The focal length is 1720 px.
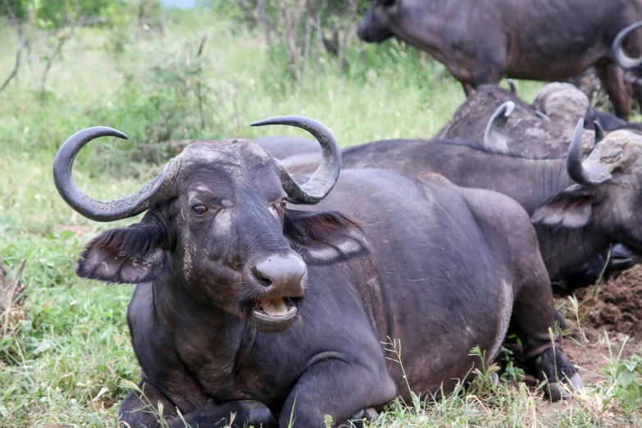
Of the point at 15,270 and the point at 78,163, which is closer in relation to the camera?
the point at 15,270

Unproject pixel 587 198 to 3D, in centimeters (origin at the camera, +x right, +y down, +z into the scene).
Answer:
(162, -9, 1047)

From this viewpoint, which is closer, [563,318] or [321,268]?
[321,268]

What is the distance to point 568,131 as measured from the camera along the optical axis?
13.1 m

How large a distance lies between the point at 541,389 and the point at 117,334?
91.8 inches

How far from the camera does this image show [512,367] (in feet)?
29.8

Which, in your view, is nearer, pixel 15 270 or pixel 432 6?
pixel 15 270

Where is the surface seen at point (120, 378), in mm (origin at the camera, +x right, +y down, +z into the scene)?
(-1005, 822, 8617)

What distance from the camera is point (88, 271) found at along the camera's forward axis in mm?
6504

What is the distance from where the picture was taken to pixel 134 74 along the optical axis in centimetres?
1850

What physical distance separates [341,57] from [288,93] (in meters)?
2.69

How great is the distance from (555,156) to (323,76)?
1085 centimetres

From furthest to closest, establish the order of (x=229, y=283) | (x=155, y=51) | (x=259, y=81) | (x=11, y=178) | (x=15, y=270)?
(x=259, y=81)
(x=155, y=51)
(x=11, y=178)
(x=15, y=270)
(x=229, y=283)

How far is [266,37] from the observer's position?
960 inches

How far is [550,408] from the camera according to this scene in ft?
25.9

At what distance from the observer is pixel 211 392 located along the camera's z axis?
718cm

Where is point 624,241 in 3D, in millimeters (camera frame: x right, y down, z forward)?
(1873, 170, 10633)

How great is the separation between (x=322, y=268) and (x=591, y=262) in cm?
368

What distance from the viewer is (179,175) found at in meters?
6.60

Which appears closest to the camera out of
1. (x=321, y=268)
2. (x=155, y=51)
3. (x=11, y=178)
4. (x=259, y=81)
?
(x=321, y=268)

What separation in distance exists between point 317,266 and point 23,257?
13.0ft

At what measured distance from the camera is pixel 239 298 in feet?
20.4

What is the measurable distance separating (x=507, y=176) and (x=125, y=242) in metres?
4.91
